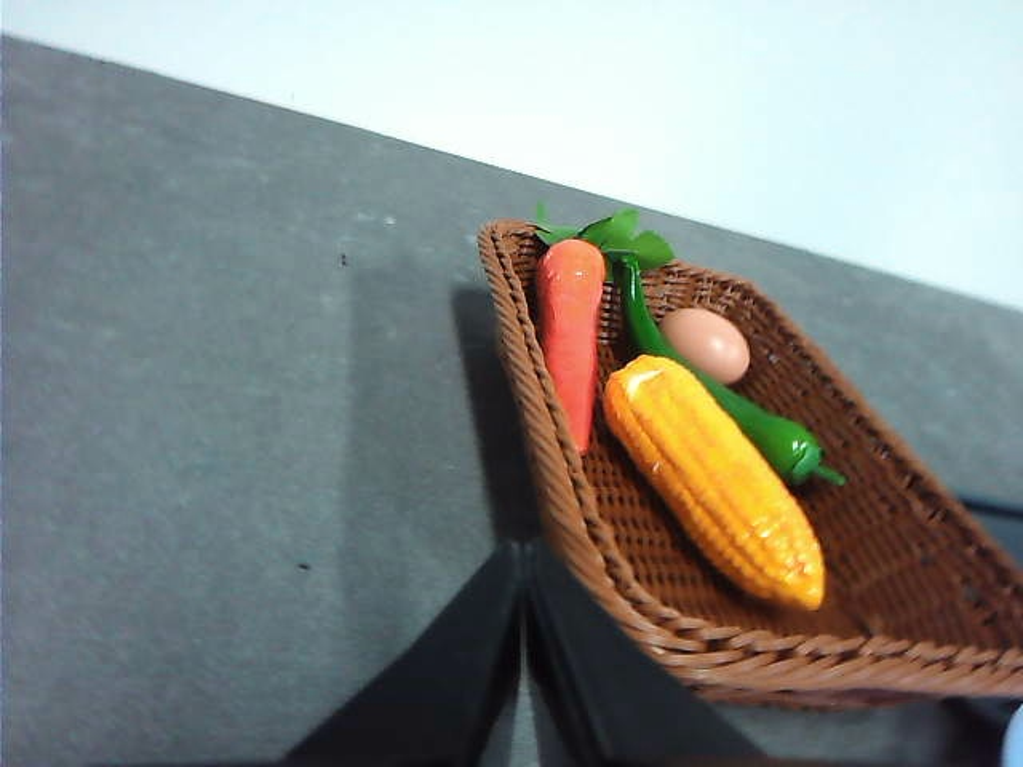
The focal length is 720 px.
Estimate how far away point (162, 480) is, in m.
0.268
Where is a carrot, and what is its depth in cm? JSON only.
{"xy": [569, 326], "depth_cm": 36.6}
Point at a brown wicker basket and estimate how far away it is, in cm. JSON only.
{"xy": [895, 526], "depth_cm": 32.5}
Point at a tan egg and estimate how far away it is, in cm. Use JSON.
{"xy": [705, 342], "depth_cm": 42.1}
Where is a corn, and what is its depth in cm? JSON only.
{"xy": [715, 478], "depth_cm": 29.5}
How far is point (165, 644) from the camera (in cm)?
21.8
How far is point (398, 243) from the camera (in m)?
0.501
